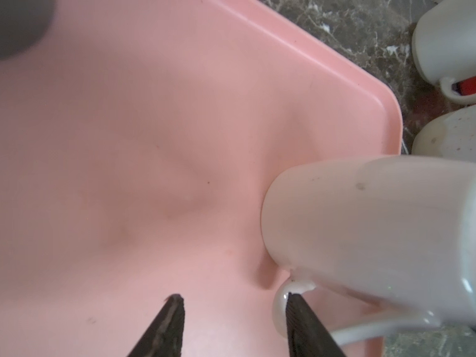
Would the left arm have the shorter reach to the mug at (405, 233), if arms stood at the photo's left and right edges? no
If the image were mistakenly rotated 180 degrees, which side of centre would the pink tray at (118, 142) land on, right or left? right
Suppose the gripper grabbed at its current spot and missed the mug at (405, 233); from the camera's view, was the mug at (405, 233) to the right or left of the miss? right
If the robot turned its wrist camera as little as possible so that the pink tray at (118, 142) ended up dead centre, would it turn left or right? left
